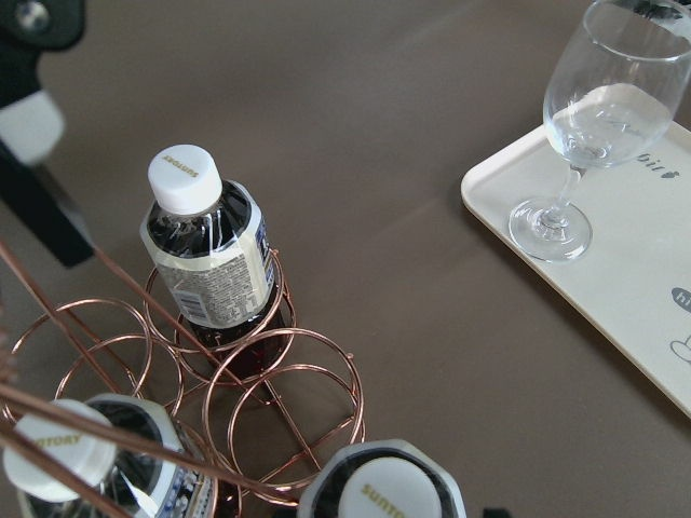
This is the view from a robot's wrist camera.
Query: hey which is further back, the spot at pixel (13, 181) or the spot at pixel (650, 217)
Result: the spot at pixel (650, 217)
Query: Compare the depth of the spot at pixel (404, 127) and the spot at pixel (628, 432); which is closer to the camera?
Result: the spot at pixel (628, 432)
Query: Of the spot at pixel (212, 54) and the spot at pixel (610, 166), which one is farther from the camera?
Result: the spot at pixel (212, 54)
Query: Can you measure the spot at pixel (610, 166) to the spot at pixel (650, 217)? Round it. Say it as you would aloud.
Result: fifteen centimetres
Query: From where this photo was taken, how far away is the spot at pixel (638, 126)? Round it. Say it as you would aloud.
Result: twenty-nine centimetres
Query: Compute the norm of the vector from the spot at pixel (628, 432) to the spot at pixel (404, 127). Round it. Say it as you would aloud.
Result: thirty-four centimetres
